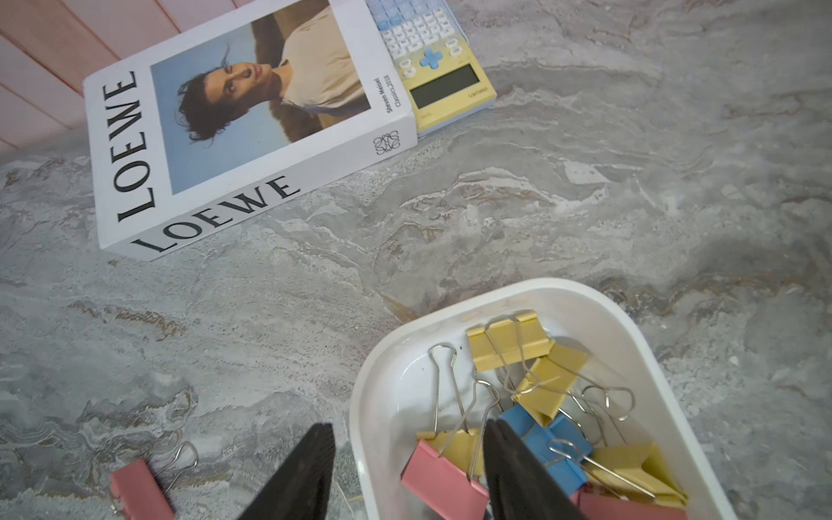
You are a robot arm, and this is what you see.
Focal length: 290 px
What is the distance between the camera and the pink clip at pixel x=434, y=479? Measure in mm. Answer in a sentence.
From where the picture was taken, the pink clip at pixel x=434, y=479 is about 177 mm away.

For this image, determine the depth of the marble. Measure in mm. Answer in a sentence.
From where the picture was taken, the marble is about 235 mm away.

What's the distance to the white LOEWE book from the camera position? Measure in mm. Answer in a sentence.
Relative to the camera, the white LOEWE book sits at a depth of 241 mm.

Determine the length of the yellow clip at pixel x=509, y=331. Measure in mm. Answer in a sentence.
The real-world length of the yellow clip at pixel x=509, y=331 comes to approximately 49 mm.

